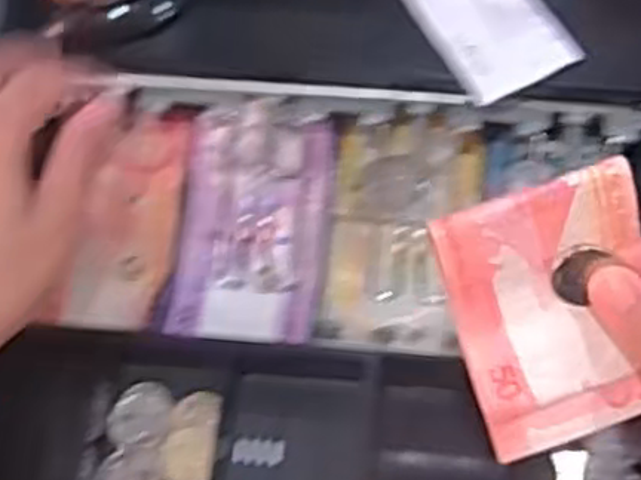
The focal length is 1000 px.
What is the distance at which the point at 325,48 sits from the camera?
50.4cm

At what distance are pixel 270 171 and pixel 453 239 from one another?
19.9 centimetres

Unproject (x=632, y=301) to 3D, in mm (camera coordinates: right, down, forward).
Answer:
(96, 19, 305)

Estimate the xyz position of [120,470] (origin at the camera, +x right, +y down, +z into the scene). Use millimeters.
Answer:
(-87, 100, 436)

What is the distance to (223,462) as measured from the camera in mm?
445

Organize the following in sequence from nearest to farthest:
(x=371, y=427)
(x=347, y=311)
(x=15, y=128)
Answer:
(x=15, y=128) → (x=371, y=427) → (x=347, y=311)

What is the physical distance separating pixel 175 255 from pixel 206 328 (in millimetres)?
42

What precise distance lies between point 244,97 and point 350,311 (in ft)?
0.386

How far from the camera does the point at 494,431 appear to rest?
319 millimetres

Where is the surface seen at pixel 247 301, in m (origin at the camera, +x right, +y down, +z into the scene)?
(-0.036, 0.030, 0.486)

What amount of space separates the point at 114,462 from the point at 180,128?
6.90 inches

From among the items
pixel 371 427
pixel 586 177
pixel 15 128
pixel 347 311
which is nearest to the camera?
pixel 586 177

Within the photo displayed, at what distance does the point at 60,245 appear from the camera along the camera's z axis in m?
0.363

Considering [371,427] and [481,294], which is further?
[371,427]

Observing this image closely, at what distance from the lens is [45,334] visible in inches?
18.27

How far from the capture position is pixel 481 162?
1.653ft

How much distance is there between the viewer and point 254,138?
49.7 cm

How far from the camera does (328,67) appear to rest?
50.3 cm

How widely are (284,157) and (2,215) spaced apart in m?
0.176

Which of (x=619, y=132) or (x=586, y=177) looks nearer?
(x=586, y=177)

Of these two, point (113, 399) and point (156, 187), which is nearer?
point (113, 399)

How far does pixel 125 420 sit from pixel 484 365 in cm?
19.8

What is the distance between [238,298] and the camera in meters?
0.488
